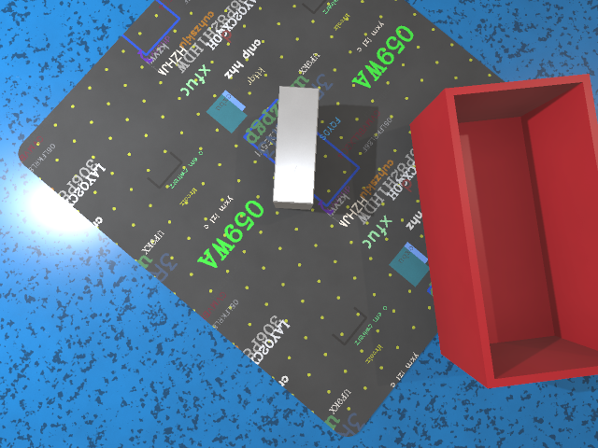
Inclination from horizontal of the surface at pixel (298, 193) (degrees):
0
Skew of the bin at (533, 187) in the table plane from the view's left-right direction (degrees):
84
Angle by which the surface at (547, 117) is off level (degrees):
90
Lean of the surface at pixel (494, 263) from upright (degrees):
90
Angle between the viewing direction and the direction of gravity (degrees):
4
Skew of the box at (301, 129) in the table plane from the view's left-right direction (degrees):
87
